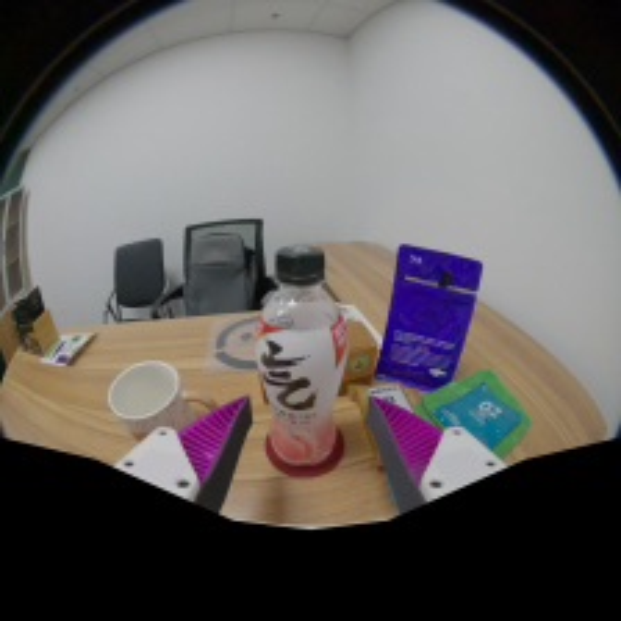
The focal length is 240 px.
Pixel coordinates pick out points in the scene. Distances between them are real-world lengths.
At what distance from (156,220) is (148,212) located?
9.3 centimetres

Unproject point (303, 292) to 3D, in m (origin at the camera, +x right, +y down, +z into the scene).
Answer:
(-0.004, -0.010, 0.145)

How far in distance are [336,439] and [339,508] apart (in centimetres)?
8.8

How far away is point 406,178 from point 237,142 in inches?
40.69

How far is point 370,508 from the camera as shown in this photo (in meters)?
0.17

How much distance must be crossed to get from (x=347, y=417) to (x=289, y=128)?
5.269 ft

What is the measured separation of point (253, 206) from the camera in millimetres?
1401

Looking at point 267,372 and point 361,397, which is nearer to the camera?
point 267,372

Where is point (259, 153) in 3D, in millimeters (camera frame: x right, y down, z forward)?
(-323, -971, 1261)

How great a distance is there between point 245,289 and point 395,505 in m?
1.00

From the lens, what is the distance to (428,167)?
0.78 meters

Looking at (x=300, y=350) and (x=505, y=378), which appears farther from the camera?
(x=505, y=378)

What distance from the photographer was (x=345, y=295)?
63.4 centimetres

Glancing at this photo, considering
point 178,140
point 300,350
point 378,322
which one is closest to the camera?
point 300,350

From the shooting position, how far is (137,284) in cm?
115.6

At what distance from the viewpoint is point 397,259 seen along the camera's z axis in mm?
300

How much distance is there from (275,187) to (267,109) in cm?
57.4

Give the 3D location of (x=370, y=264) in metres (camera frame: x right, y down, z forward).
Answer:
(0.227, -0.172, 0.904)

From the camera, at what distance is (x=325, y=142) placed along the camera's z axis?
4.303ft

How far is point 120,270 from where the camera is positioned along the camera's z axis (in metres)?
1.11

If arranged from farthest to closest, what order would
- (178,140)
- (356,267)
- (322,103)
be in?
(322,103) > (178,140) > (356,267)

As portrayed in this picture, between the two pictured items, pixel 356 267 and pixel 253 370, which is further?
pixel 356 267

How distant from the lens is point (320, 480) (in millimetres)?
202
